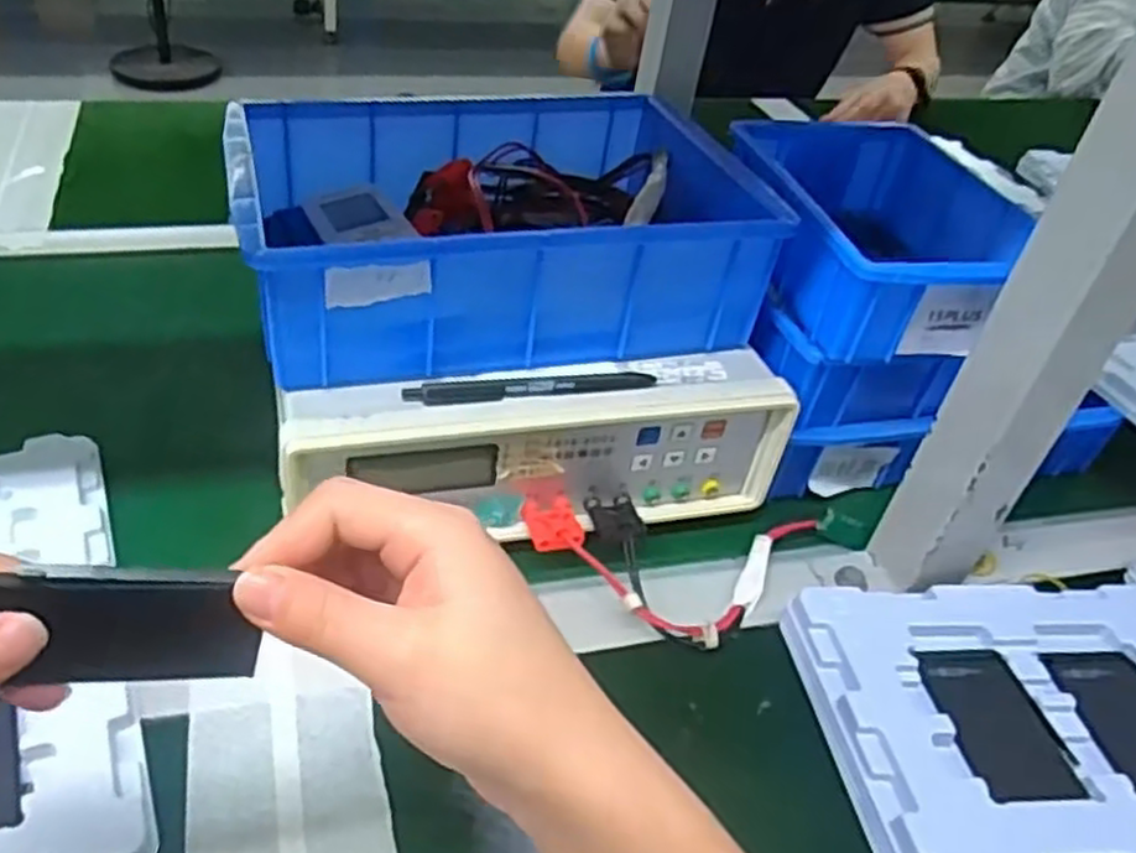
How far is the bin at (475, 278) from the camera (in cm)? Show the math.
Edges: (237, 239), (795, 228)
Actual span ≈ 34.2 cm
Span in pixels = √((795 − 237)² + (239 − 228)²) = 558 px
Focal length ≈ 890 px
Depth = focal length × actual span / span in pixels = 890 × 34.2 / 558 = 54.5 cm
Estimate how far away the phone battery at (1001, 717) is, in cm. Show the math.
Edges: (914, 655), (1087, 796)
Actual span ≈ 10.9 cm
Span in pixels = √((1087 − 914)² + (796 − 655)²) = 223 px
Depth = focal length × actual span / span in pixels = 890 × 10.9 / 223 = 43.5 cm
